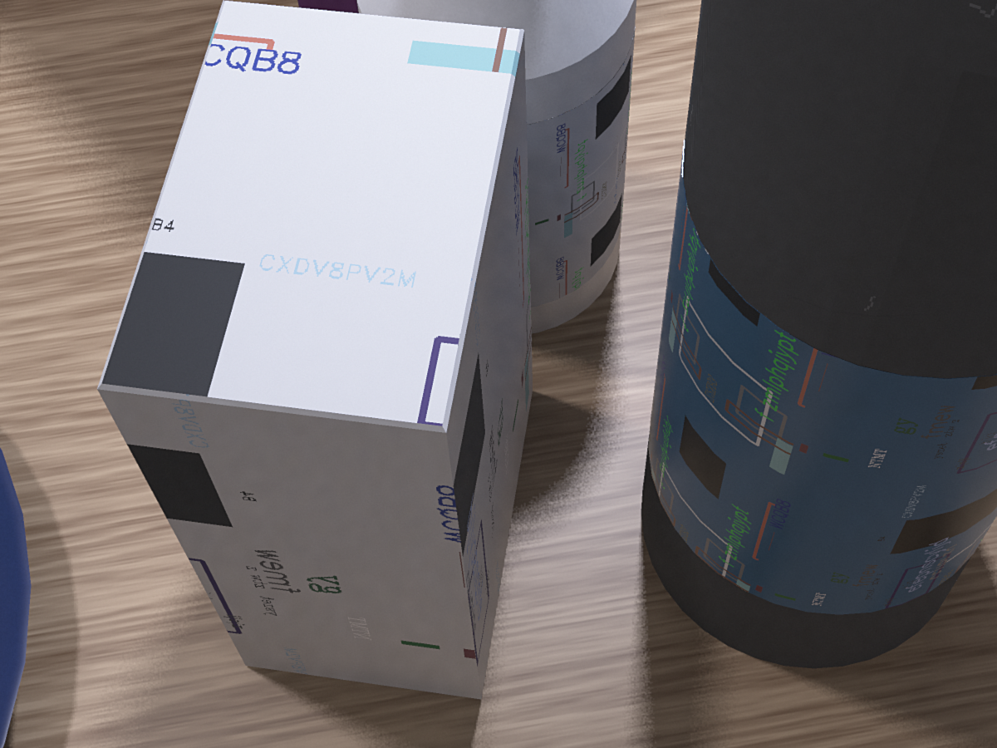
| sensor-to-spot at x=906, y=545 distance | 32.9 cm |
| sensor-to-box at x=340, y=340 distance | 27.4 cm |
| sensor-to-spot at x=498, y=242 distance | 30.9 cm |
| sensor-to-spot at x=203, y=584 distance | 35.3 cm |
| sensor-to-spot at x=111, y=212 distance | 47.8 cm |
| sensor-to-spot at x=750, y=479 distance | 32.2 cm |
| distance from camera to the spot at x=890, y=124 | 21.3 cm |
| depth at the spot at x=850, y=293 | 25.0 cm |
